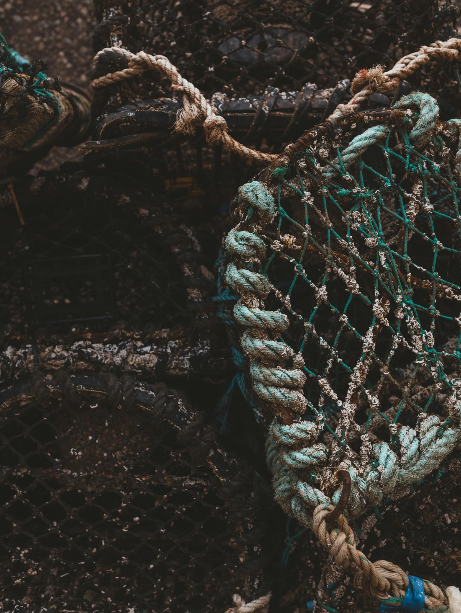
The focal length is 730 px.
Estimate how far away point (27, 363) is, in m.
1.055
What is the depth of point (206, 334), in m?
1.078
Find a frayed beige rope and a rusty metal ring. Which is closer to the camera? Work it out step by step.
Frayed beige rope: at (191, 102), depth ≈ 94.6 cm
Rusty metal ring: at (343, 497), depth ≈ 78.9 cm
Comparison: 78.9 < 94.6
Closer to the camera: rusty metal ring
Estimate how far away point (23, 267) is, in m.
1.083
